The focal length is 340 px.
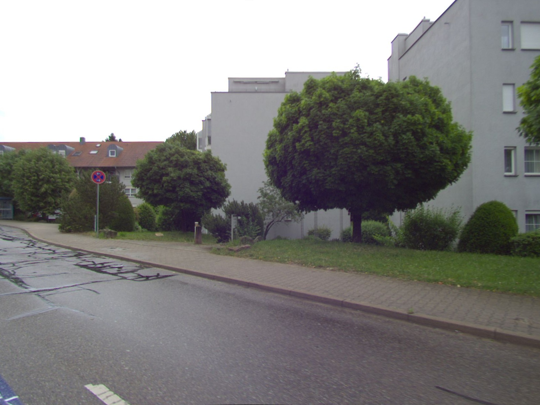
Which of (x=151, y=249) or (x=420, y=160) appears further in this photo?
(x=151, y=249)

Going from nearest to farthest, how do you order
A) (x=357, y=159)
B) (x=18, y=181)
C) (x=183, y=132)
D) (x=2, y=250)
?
(x=357, y=159)
(x=2, y=250)
(x=18, y=181)
(x=183, y=132)

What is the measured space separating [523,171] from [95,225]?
21.1 m

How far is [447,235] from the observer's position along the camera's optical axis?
14936 millimetres

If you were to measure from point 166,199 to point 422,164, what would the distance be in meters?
12.4

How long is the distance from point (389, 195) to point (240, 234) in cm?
502

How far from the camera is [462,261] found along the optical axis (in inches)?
309

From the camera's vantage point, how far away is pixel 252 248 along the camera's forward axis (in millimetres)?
9844

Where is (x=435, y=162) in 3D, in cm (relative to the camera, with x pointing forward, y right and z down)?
(1000, 475, -113)

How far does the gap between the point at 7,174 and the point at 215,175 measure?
3101cm

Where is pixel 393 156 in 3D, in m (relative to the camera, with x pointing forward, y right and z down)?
(9.88, 3.52, -1.30)

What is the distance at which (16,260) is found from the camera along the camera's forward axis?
854 cm

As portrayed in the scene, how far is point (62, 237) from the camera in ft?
48.3

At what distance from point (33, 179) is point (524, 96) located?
120 ft

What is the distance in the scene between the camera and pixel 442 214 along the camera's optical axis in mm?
14335

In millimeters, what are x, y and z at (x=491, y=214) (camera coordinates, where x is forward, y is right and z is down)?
(11741, 7411, 399)

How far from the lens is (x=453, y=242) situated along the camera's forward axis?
14.3 meters

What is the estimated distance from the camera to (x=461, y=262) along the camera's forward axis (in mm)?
8057

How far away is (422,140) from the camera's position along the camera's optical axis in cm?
988

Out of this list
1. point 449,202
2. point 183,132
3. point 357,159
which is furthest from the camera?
point 183,132

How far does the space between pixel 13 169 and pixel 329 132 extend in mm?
38835

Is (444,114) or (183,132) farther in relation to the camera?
(183,132)

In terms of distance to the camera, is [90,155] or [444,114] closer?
[444,114]
